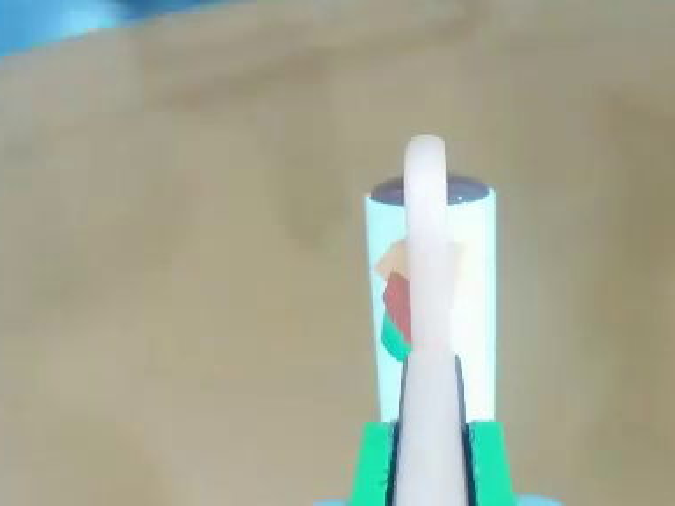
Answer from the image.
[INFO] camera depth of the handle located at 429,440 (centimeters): 13.1
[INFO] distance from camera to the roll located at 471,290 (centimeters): 18.3
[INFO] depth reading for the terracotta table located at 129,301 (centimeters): 39.4
